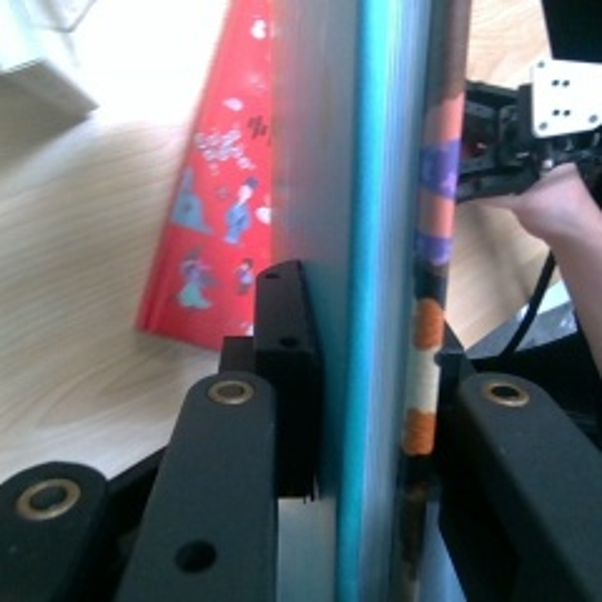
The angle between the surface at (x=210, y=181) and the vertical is 89°.
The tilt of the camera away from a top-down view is 37°.
